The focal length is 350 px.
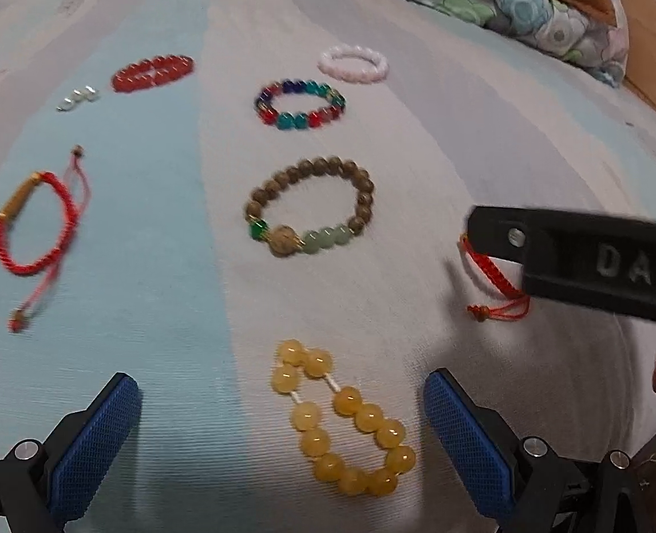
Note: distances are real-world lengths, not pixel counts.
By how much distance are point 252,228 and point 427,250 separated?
0.268ft

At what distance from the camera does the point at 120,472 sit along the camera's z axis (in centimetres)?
8.9

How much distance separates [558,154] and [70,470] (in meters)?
0.368

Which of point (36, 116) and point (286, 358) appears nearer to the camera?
point (286, 358)

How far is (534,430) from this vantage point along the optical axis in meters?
0.119

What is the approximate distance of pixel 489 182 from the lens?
0.672 ft

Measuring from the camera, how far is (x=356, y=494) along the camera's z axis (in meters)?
0.100

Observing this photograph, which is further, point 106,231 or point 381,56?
point 381,56

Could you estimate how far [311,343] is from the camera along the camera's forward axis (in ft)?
0.422

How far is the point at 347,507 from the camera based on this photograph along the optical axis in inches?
3.82

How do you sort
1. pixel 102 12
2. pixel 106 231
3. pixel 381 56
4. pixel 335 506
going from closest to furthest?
pixel 335 506
pixel 106 231
pixel 381 56
pixel 102 12

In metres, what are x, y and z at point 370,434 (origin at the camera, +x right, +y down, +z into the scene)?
(0.016, 0.058, 0.113)

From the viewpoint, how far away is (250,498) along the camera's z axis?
0.094 m

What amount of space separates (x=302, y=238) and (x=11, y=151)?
0.771 feet

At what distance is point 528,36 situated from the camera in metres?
0.602

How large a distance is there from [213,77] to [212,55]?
0.212ft

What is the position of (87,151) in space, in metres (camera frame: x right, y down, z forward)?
(-0.147, -0.075, 0.175)
